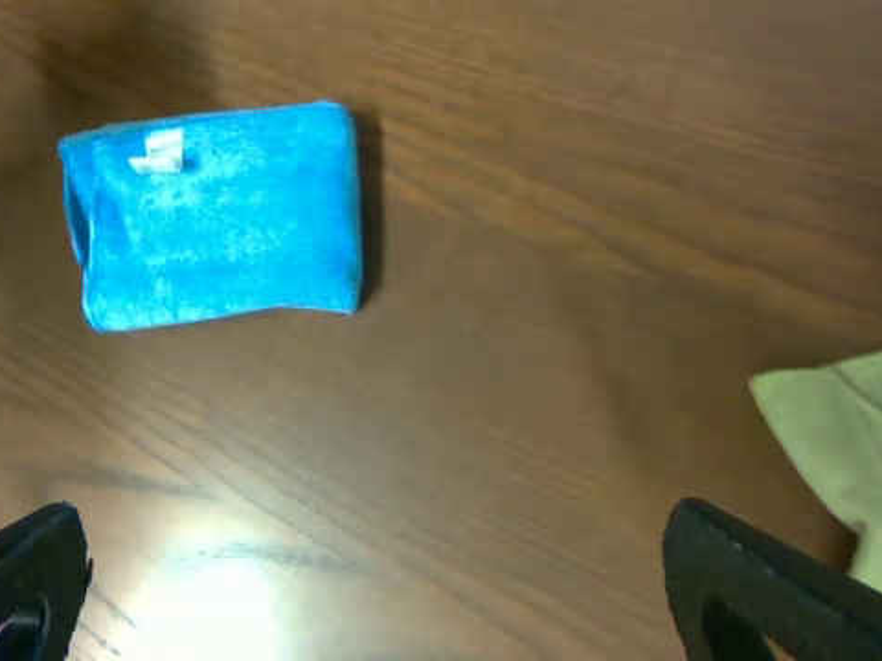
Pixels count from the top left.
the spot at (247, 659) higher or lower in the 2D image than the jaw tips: lower
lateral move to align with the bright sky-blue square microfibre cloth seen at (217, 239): left: 0.075 m
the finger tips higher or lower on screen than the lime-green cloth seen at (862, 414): lower
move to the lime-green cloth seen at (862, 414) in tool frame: right: 0.204 m, down: 0.062 m and forward: 0.136 m
